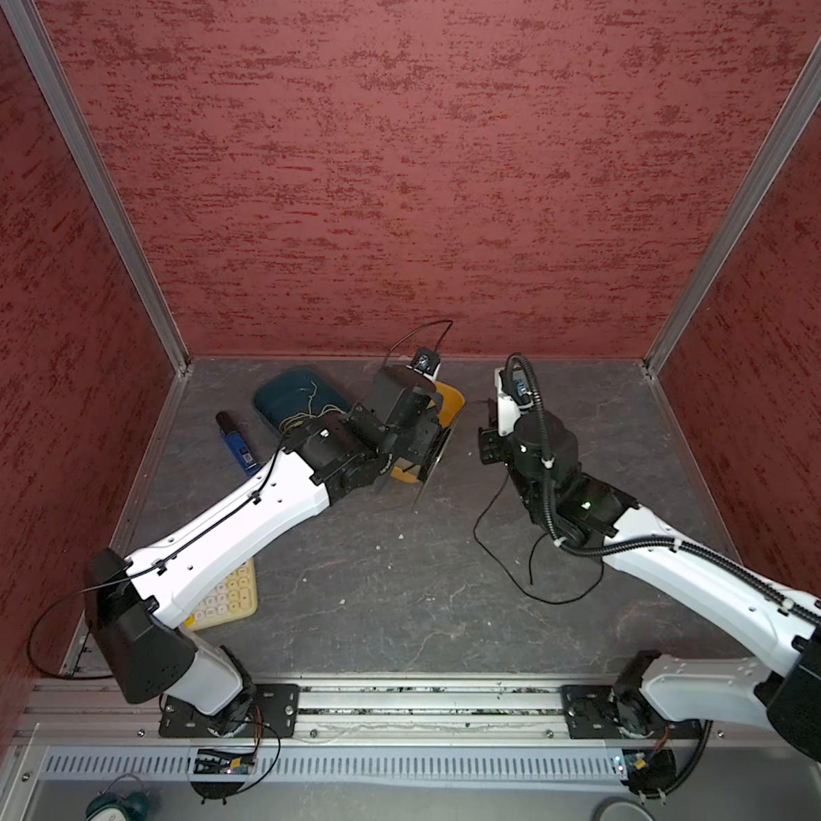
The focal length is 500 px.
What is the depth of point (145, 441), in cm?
113.3
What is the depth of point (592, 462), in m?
1.059
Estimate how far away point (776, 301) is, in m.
0.879
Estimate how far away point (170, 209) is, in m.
0.966
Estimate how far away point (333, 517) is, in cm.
97.1
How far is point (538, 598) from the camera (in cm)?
86.8
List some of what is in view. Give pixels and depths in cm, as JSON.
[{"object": "teal plastic bin", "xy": [289, 396], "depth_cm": 114.9}]
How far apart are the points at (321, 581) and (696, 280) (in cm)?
98.3
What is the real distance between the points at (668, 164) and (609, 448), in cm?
56.0
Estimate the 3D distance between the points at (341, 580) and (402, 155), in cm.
76.4
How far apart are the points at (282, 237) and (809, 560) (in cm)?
110.0
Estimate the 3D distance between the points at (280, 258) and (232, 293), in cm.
16.4
